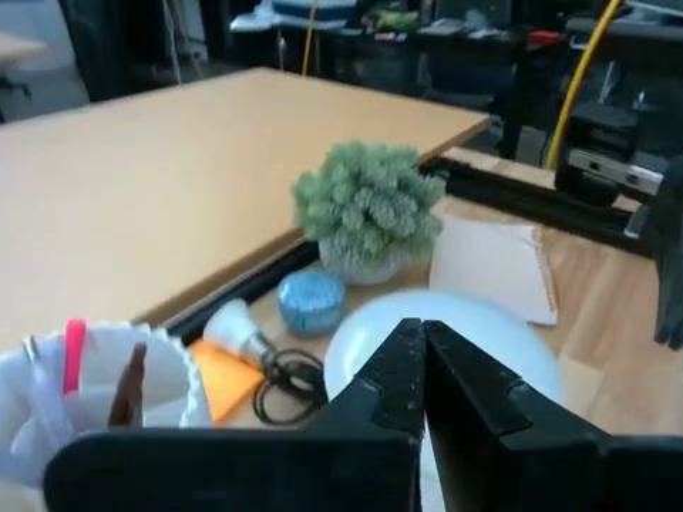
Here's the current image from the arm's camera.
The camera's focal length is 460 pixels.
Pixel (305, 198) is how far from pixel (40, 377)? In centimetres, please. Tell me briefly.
As the crow flies, pixel (40, 377) to pixel (305, 198) is 25.9 centimetres.
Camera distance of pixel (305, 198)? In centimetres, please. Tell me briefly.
The estimated depth of pixel (305, 198) from the camera is 43.5 centimetres.
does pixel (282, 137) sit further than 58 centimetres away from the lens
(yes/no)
yes
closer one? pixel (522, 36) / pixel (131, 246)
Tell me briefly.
Between pixel (131, 246) and pixel (522, 36), the nearer to the camera turns out to be pixel (131, 246).
